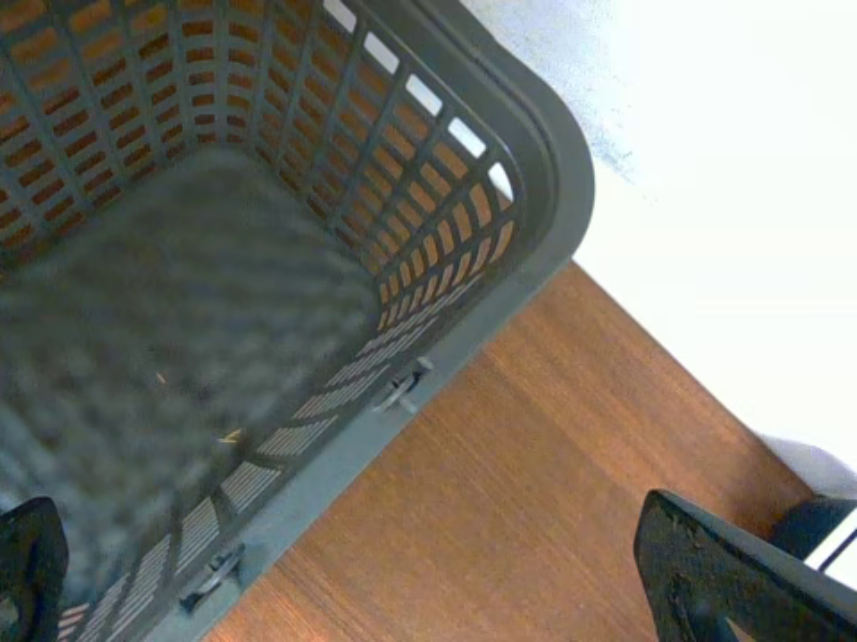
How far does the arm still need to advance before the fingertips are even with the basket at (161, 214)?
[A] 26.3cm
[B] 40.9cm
B
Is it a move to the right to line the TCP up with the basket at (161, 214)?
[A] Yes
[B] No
B
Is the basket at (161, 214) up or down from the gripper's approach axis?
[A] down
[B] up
A
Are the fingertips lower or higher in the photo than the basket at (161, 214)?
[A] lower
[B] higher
A
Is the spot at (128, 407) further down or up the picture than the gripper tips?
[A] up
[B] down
A
